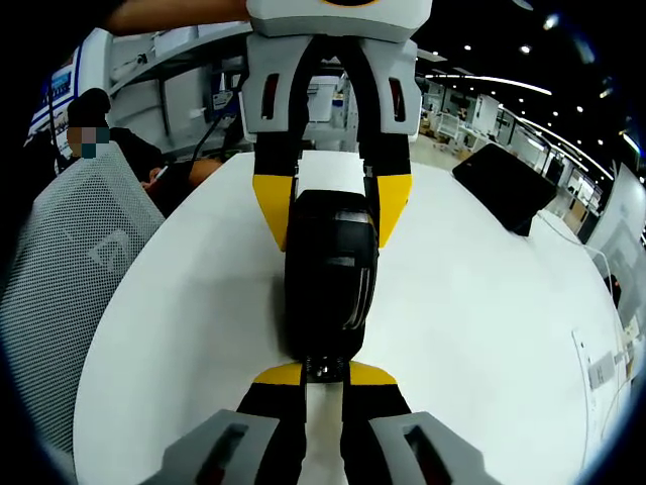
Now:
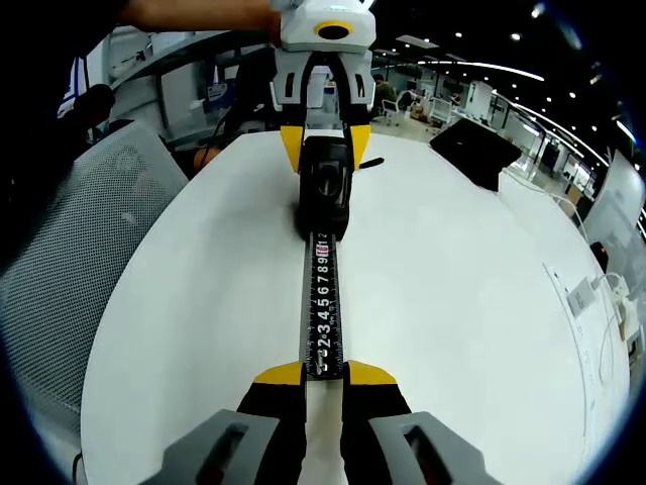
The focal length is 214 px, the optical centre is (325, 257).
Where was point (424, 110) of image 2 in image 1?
[431, 125]
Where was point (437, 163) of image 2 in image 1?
[463, 198]
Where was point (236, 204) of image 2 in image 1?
[214, 272]
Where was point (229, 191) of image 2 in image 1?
[207, 247]
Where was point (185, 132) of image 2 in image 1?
[184, 143]
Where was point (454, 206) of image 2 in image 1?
[491, 270]
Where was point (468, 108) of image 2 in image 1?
[475, 123]
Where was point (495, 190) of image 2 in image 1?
[525, 235]
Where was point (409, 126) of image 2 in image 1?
[417, 142]
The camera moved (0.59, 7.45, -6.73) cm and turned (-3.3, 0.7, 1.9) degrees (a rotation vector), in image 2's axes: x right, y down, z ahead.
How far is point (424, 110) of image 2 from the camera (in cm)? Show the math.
Same point in image 1: (431, 125)
Lens distortion: too large to triangulate
Depth by eye ≈ 360.4 cm
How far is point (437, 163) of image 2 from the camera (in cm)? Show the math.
Same point in image 1: (463, 198)
Lens distortion: too large to triangulate
Depth by eye ≈ 39.7 cm
